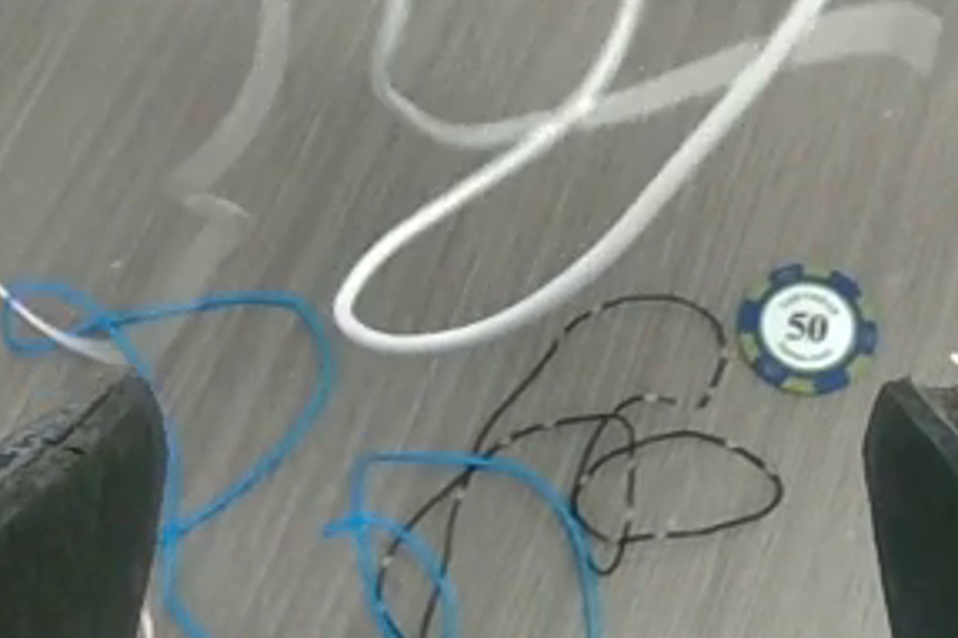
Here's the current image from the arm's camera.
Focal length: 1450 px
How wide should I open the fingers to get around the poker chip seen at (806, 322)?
4.0 cm
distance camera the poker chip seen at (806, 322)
42.1 cm
